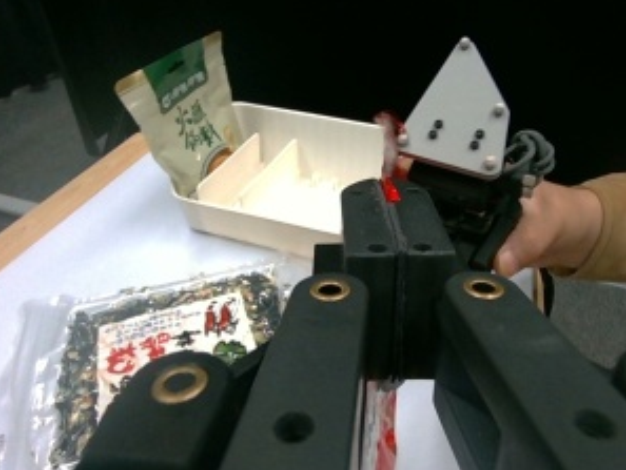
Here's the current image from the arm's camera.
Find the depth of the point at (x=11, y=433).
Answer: about 0.33 meters
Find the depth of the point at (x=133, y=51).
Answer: about 1.38 meters
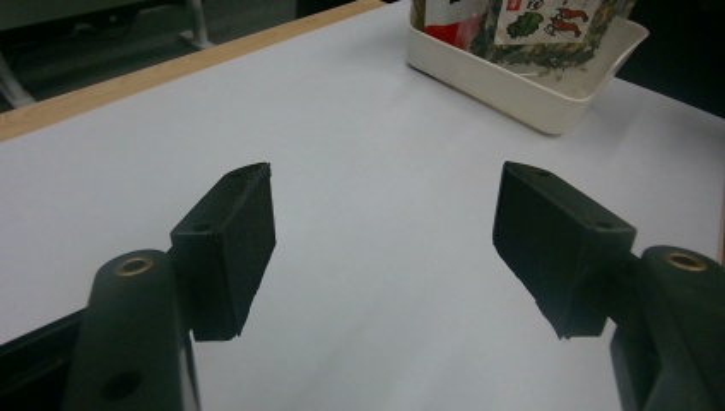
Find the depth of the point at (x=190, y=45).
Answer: about 1.79 meters
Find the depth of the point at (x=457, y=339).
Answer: about 0.23 meters
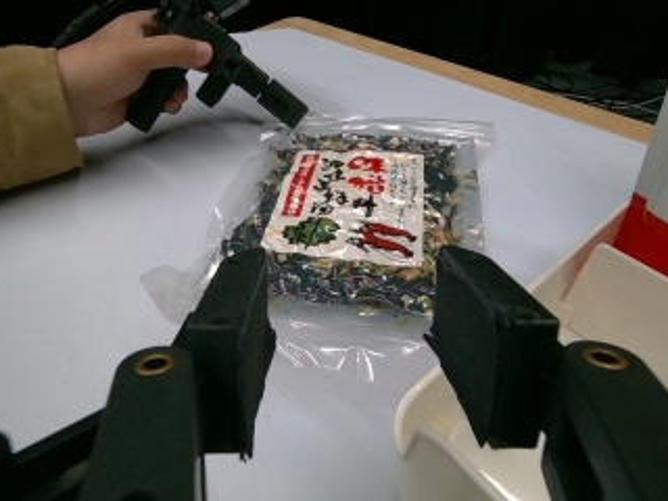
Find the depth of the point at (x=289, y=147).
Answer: about 0.38 meters
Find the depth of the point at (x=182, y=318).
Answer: about 0.26 meters
